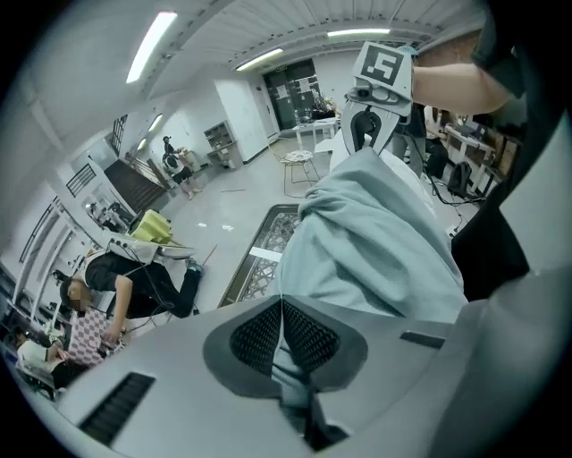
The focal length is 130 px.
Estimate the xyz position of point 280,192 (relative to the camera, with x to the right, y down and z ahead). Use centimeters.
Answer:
(-3.9, -55.6, 200.3)

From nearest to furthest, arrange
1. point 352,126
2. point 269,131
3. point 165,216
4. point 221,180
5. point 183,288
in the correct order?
point 352,126, point 183,288, point 165,216, point 221,180, point 269,131

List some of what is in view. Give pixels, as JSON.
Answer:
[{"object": "blue pillowcase", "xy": [374, 241]}]

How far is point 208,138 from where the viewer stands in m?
3.174

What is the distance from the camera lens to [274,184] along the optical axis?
2.231 m

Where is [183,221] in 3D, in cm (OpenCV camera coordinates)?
(-195.2, -15.7, 230.9)

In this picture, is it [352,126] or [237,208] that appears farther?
[237,208]

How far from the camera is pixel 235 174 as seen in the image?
319.9 centimetres

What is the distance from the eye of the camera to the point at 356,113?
168mm

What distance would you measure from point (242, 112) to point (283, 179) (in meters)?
2.775

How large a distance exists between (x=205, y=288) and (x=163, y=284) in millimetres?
458

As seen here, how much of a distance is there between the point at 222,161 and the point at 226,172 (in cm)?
33.4

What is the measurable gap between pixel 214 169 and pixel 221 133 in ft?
3.701

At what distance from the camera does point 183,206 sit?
287.1 centimetres

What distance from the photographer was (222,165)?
3.719m

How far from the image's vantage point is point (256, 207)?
6.169ft

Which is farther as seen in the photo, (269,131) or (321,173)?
(269,131)

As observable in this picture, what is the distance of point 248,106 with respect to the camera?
122.94 inches
